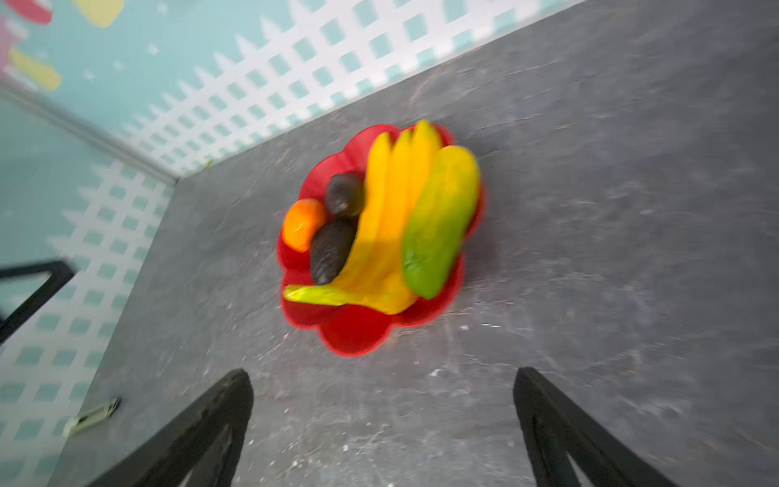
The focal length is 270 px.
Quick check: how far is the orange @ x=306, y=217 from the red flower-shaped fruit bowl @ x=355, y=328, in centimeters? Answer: 13.8
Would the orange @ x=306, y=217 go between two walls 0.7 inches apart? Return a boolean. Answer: False
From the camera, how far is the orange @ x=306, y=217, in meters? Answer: 0.326
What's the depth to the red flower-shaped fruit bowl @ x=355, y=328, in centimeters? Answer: 26.3
